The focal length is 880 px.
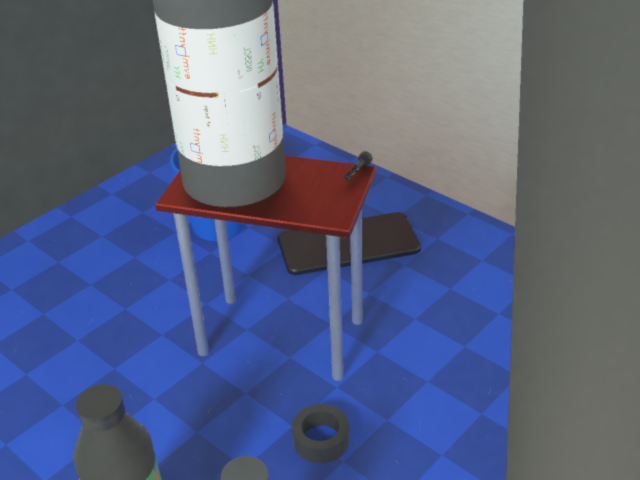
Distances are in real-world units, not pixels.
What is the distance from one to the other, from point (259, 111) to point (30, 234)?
0.435 meters

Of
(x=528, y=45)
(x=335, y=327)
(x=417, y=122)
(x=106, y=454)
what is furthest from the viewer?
(x=417, y=122)

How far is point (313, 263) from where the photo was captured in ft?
3.028

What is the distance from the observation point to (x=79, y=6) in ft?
3.802

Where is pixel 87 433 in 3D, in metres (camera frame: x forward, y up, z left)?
(0.583, -0.128, 0.154)

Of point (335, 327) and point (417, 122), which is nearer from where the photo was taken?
point (335, 327)

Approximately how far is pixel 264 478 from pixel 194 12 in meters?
0.320

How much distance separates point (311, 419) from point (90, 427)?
9.13 inches

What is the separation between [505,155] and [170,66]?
85.45 inches

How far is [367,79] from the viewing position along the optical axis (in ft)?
10.277

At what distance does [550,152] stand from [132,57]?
111.9 centimetres

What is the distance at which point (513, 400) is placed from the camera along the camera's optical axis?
0.954 feet

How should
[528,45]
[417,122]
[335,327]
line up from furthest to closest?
[417,122] > [335,327] > [528,45]

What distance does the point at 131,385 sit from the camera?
31.82 inches

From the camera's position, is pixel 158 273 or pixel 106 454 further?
pixel 158 273

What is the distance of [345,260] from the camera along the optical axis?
0.925m

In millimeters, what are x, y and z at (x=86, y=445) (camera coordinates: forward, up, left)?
(586, -137, 155)

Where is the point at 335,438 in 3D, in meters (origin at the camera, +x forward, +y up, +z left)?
(0.727, -0.164, -0.013)

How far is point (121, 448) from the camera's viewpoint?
0.587m

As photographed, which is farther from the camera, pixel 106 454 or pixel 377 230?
pixel 377 230

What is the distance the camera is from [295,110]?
2979 mm

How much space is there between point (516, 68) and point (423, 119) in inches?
19.42

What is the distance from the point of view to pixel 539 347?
0.256 metres
